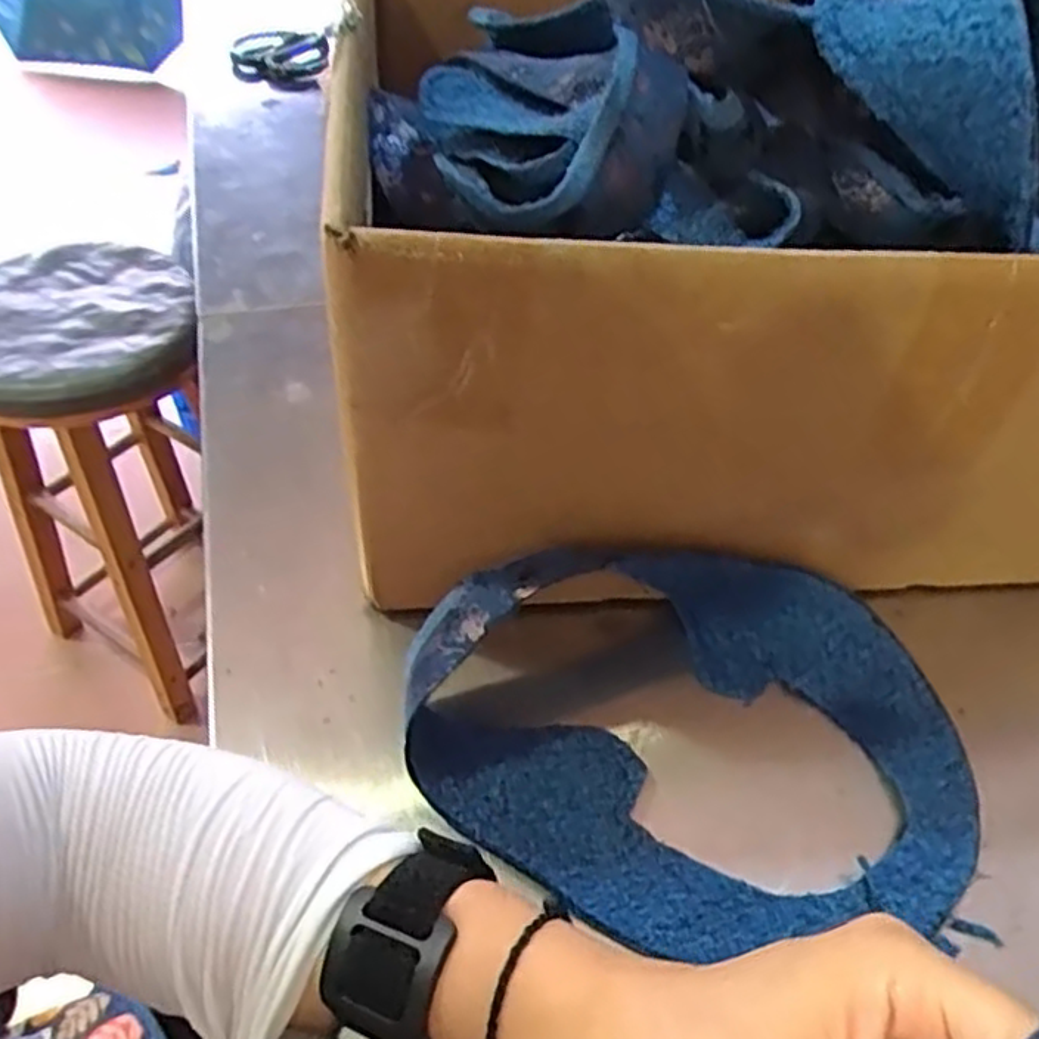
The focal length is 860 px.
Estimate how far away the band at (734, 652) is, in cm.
36.5
